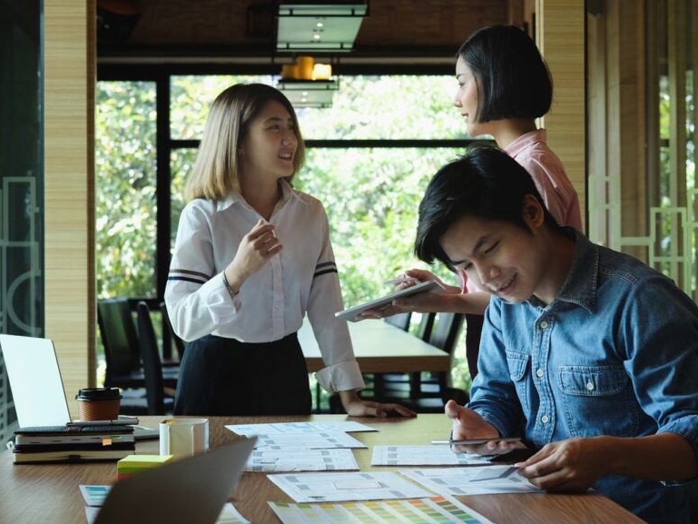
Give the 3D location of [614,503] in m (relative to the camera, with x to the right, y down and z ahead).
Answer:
(0.35, 0.32, 1.24)

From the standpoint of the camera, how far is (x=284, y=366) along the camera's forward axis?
7.25 feet

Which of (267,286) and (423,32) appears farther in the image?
(423,32)

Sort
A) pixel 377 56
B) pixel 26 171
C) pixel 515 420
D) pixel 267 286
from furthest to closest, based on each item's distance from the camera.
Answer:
pixel 377 56 > pixel 26 171 > pixel 267 286 > pixel 515 420

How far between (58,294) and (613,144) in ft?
6.66

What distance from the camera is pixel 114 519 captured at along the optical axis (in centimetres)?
68

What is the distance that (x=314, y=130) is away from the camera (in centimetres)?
768

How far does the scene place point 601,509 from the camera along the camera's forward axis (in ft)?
3.99

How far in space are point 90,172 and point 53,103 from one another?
10.4 inches

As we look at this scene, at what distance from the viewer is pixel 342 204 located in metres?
7.75

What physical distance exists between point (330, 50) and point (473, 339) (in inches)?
107

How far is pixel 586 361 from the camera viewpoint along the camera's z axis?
1494 mm

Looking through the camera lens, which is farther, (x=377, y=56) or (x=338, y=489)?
(x=377, y=56)

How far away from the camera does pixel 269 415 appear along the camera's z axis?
2.17 metres

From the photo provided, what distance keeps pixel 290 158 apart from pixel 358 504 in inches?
48.7

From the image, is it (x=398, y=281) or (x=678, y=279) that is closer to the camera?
(x=398, y=281)

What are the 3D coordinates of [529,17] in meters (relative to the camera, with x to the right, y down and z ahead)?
(1.35, -1.83, 7.06)

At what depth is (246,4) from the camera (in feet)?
23.9

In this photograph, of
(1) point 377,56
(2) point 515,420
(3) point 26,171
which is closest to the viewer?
(2) point 515,420

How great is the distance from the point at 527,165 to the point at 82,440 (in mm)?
1058

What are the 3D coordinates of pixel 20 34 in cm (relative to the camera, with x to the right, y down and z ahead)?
(-112, -78, 320)

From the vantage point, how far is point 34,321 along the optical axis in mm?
3223

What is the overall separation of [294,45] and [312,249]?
2846mm
